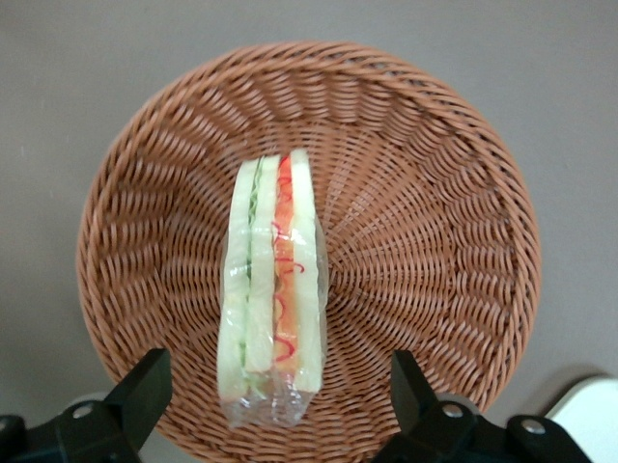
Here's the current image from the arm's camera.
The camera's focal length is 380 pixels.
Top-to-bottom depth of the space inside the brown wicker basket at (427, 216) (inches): 1.8 inches
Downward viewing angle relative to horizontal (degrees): 81 degrees
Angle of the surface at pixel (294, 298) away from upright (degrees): 48 degrees
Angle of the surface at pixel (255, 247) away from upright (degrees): 45 degrees
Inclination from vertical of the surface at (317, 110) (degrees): 31 degrees
